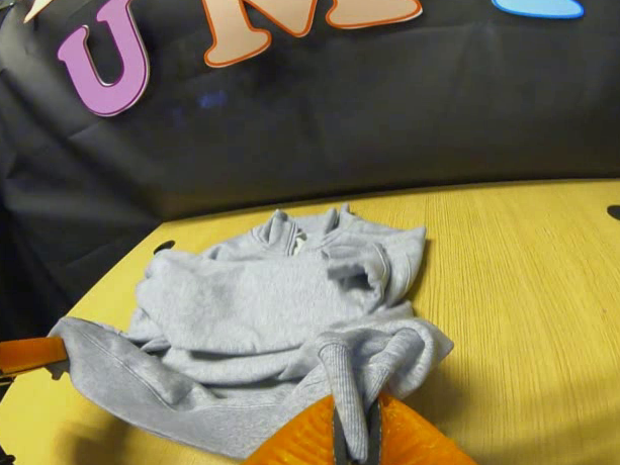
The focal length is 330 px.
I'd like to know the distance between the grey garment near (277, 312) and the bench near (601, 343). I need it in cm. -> Approx. 32.3 centimetres
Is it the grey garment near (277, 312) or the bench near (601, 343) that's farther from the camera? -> The grey garment
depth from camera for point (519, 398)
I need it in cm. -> Approx. 17.8 centimetres
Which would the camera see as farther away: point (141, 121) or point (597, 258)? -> Point (141, 121)
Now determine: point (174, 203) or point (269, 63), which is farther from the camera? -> Point (174, 203)
